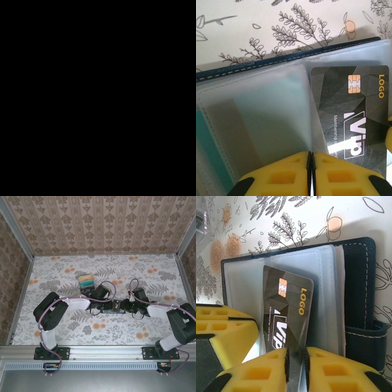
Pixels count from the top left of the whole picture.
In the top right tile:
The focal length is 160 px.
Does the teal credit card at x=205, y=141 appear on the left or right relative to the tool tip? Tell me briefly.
I'm going with left.

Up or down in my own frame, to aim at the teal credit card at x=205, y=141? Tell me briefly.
Nudge it up.

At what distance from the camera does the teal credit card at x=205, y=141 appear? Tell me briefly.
The camera is 7.6 cm from the teal credit card at x=205, y=141.

